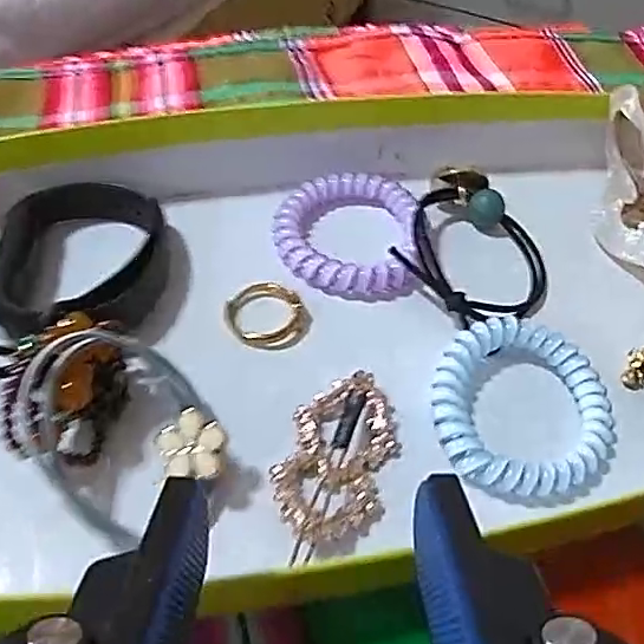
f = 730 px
**Which way should I push the black elastic to get it closer to the rhinestone clip: left or right, from the camera's view? Format: JSON**
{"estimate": "left"}

**What sign is the black elastic's horizontal offset from centre if leftward counts as positive, negative or positive? Format: JSON**
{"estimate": "negative"}

